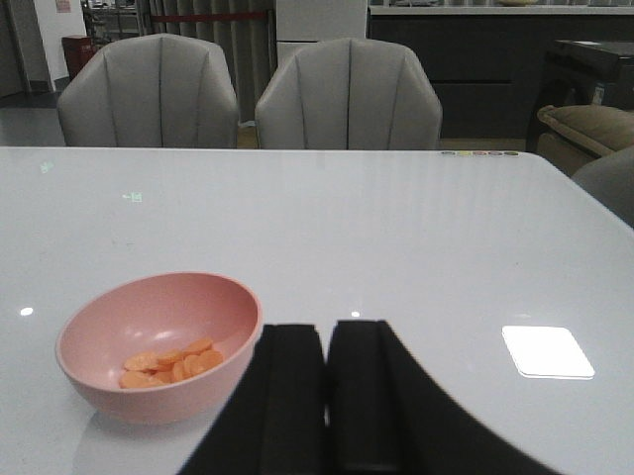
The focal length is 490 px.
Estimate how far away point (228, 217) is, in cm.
64.3
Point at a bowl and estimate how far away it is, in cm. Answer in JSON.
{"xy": [159, 314], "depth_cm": 38.8}
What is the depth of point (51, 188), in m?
0.74
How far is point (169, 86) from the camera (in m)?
1.36
